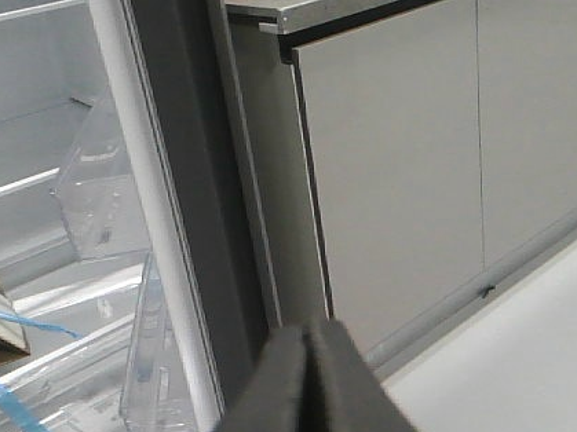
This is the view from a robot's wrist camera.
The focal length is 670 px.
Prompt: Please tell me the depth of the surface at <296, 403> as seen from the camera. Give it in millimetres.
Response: 88 millimetres

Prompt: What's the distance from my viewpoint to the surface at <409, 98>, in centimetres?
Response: 134.2 centimetres

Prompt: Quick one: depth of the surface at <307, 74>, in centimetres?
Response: 115.3 centimetres

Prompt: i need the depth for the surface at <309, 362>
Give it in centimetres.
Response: 9.8 centimetres

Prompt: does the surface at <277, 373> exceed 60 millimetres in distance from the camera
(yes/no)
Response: yes

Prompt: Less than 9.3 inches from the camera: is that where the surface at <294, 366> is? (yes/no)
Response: yes

